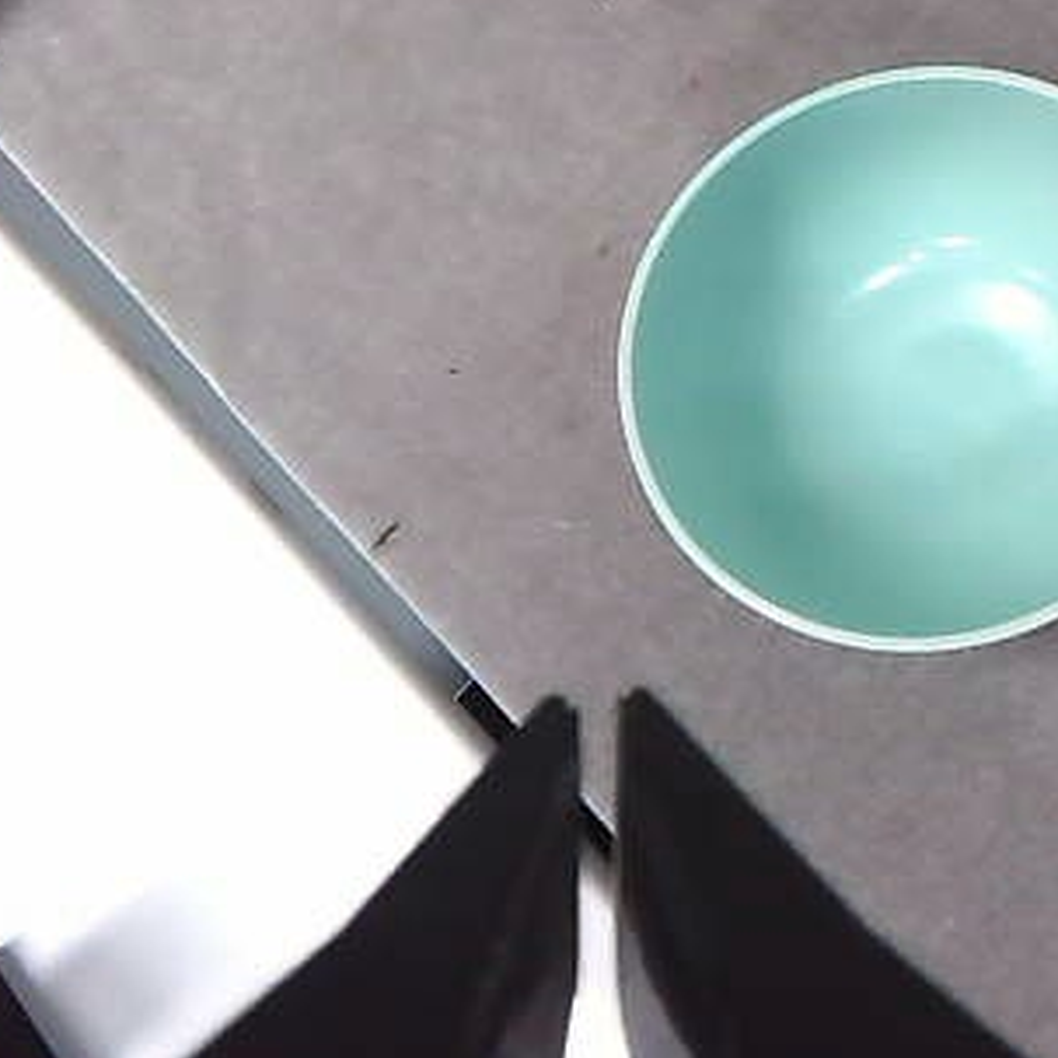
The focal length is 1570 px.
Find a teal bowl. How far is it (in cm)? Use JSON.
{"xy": [930, 354], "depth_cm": 36.2}
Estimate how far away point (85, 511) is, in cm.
43.5
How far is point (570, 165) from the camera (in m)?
0.412
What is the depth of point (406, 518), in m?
0.398
